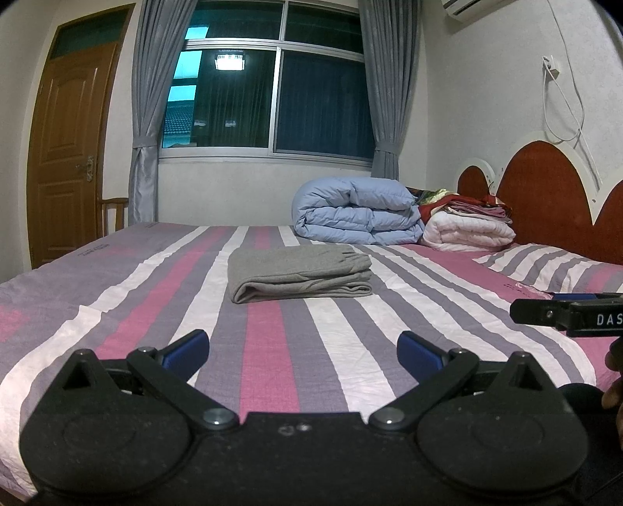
Query: Let me know the depth of the surface at (459, 223).
Result: about 110.2 cm
Query: Let me know the depth of the surface at (225, 216).
Result: about 187.6 cm
Query: Let me know the depth of the surface at (429, 278).
Result: about 69.1 cm
Query: Let me know the depth of the surface at (541, 380).
Result: about 6.4 cm
